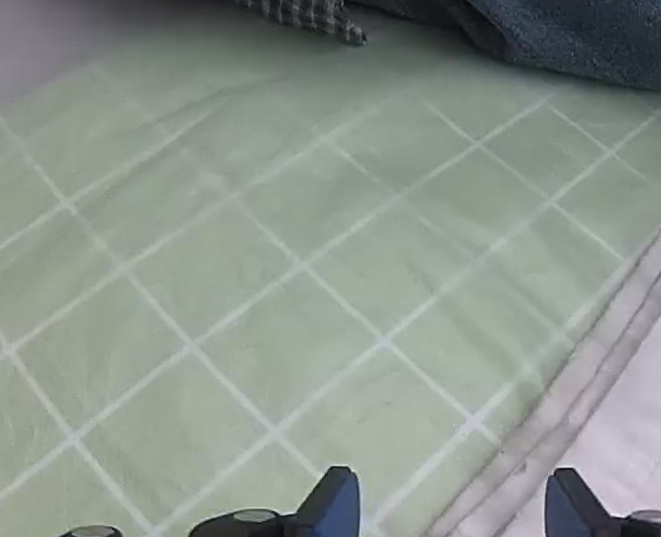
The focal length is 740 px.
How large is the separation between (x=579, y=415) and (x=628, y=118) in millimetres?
165

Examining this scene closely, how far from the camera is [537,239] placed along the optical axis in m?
0.267

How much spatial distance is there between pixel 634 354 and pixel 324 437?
10.0 cm

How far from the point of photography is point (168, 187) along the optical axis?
264 mm

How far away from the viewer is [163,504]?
0.649ft

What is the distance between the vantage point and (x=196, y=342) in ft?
0.752

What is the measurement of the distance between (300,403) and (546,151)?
15.3 cm

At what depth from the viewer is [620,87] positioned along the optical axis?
32.9 centimetres

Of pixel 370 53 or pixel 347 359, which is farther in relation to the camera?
pixel 370 53

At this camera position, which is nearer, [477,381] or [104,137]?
[477,381]

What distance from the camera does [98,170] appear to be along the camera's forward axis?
0.872 feet

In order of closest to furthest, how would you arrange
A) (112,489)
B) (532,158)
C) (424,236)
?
1. (112,489)
2. (424,236)
3. (532,158)

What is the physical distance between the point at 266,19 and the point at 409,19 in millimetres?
68

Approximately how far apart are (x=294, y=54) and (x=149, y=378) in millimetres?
161

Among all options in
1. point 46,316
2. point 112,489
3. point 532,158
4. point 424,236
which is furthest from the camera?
point 532,158

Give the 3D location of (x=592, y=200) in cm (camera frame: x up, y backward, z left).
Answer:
(2.8, -28.2, -10.4)

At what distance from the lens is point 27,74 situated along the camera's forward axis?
29.4 cm

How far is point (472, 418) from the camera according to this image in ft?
0.728

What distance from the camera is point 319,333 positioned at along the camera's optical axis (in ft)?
0.770

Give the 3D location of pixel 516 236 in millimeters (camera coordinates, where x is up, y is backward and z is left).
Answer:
(12, -266, -68)

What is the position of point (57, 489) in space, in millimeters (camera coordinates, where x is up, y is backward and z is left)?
(-62, -197, 80)

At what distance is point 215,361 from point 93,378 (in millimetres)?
39

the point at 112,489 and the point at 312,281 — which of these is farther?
the point at 312,281
